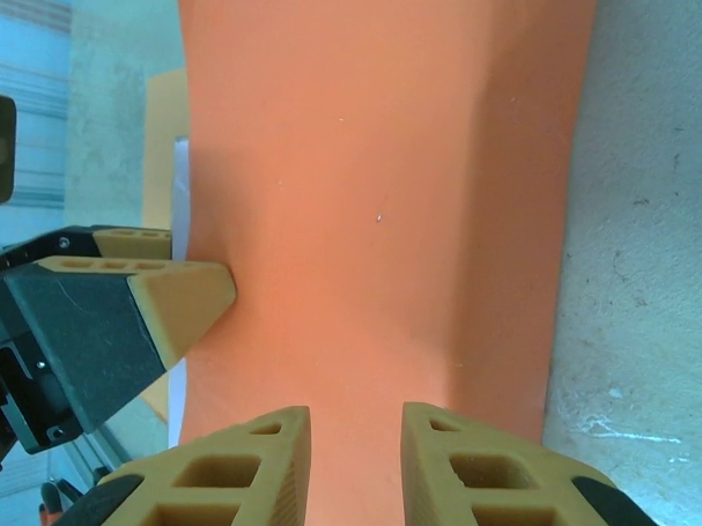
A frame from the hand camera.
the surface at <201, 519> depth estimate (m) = 0.061
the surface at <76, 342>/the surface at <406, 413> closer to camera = surface at <406, 413>
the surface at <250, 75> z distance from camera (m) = 0.166
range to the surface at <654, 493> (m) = 0.140
